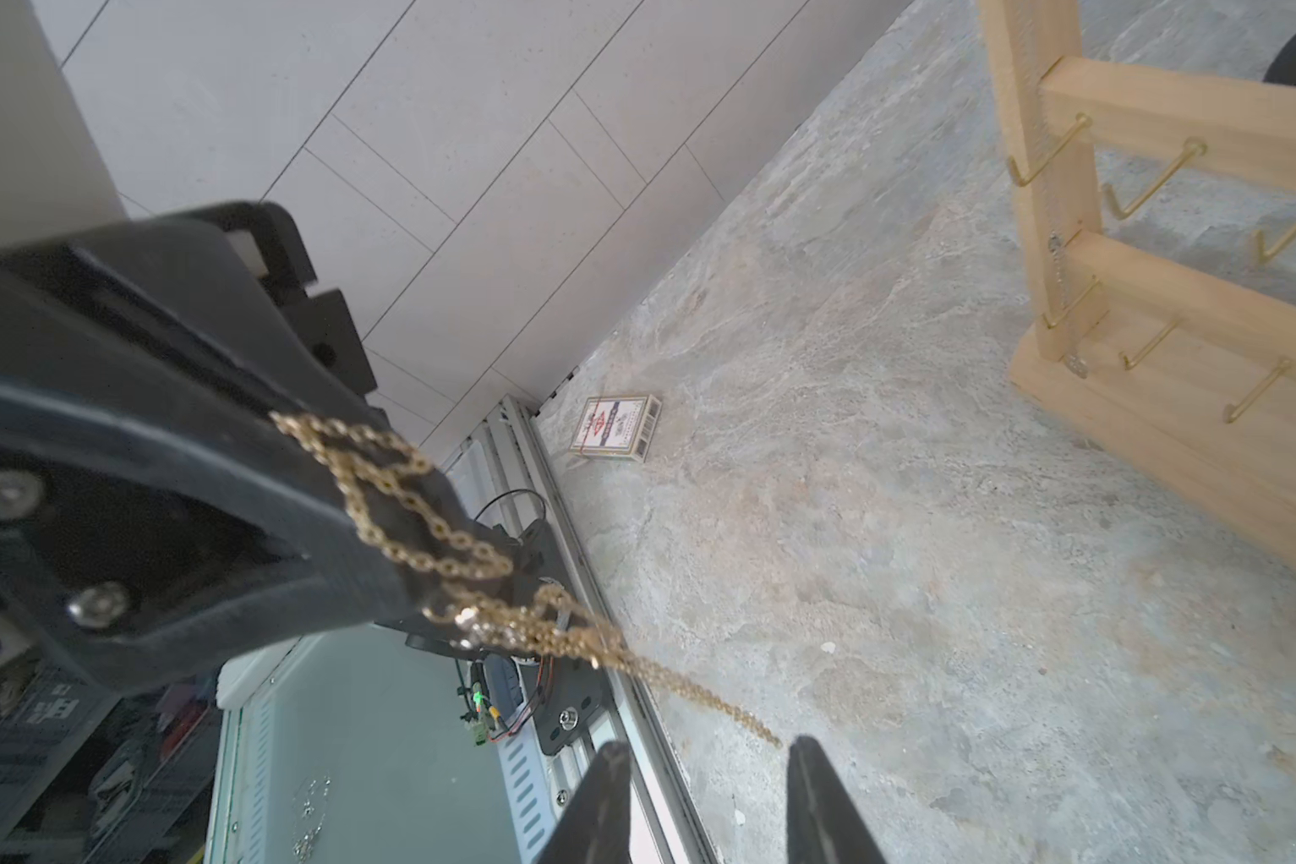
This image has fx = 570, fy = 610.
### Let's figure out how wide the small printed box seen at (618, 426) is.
6.3 centimeters.

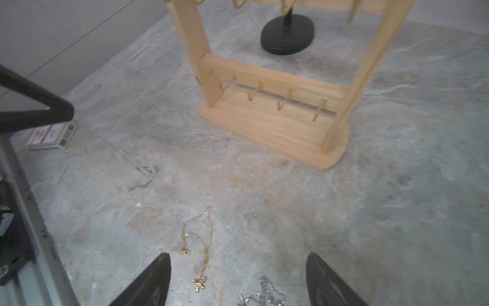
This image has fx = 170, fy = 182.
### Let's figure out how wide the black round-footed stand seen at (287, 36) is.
12.3 centimeters.

